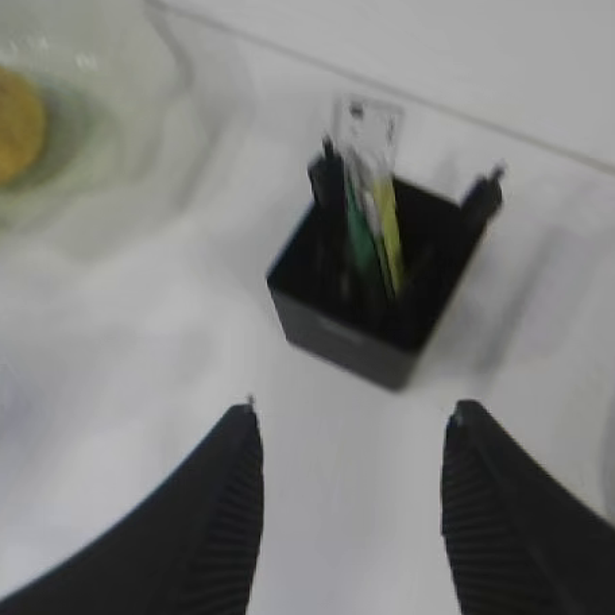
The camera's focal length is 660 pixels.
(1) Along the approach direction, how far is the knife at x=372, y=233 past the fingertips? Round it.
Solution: 0.19 m
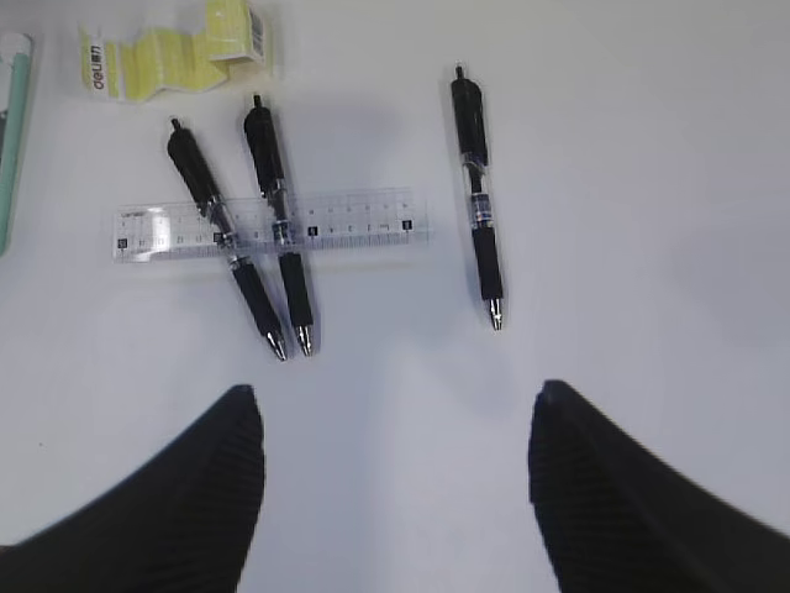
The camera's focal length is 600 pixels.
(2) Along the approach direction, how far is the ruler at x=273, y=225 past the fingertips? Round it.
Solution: 0.21 m
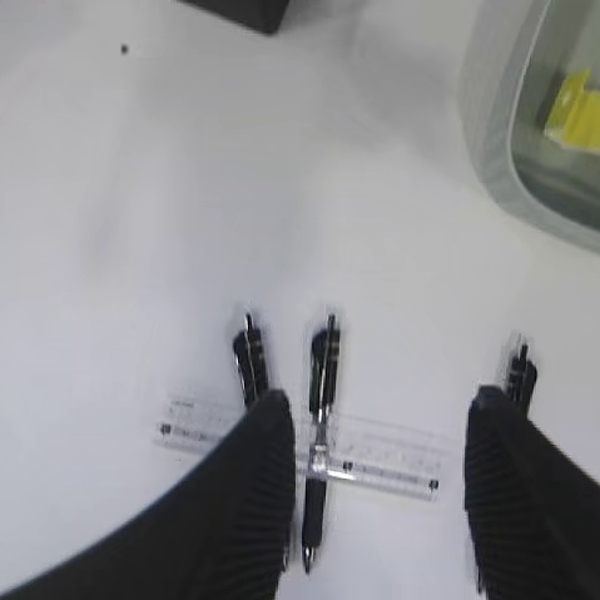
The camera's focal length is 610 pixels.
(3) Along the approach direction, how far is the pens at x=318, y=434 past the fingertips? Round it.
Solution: 0.18 m
